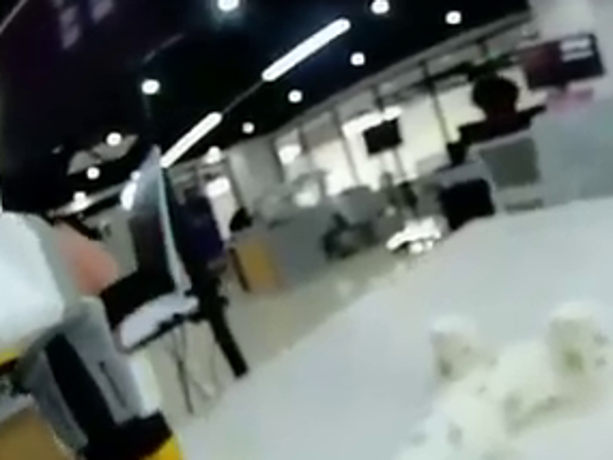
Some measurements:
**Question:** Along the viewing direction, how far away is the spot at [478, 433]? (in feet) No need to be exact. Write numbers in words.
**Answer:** One foot

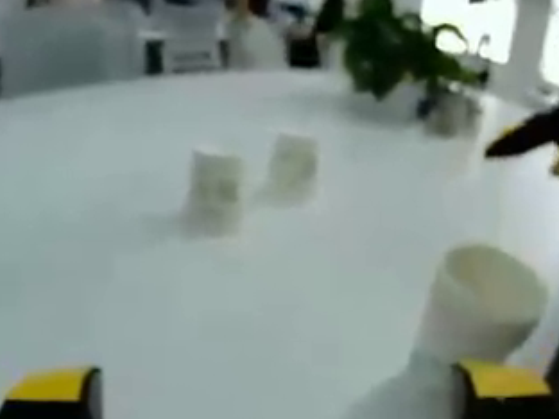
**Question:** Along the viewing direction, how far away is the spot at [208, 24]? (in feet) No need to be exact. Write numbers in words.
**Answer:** Nine feet

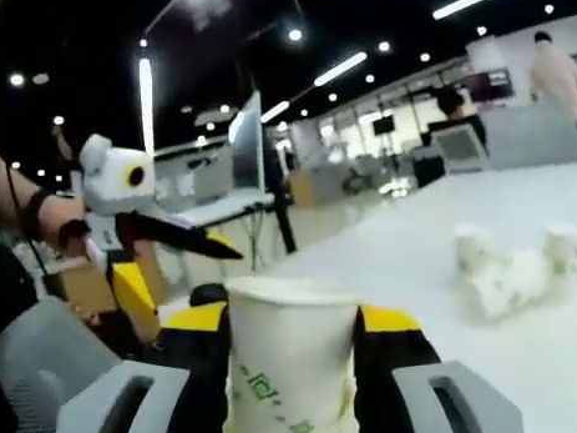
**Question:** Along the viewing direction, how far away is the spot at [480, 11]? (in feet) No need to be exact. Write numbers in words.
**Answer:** Eight feet

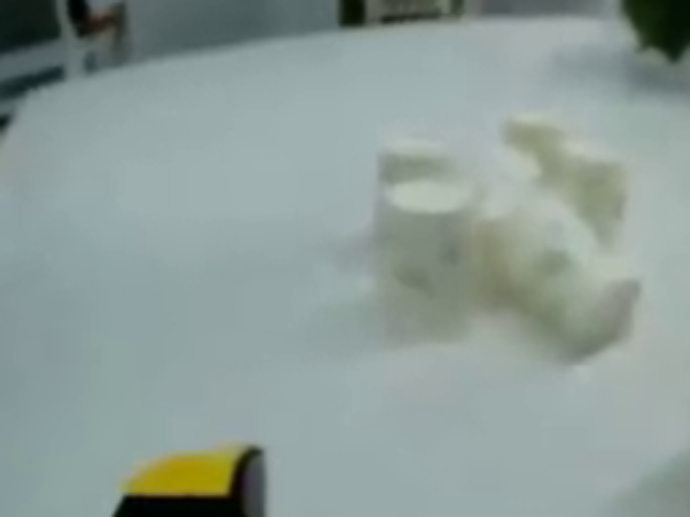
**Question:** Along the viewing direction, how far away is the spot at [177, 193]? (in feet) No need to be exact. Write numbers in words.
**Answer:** Two feet

